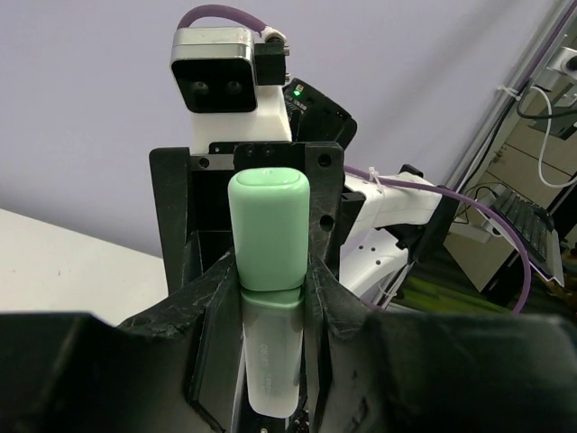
- fingertips → the green highlighter seen at 269,198: 5.5 cm.
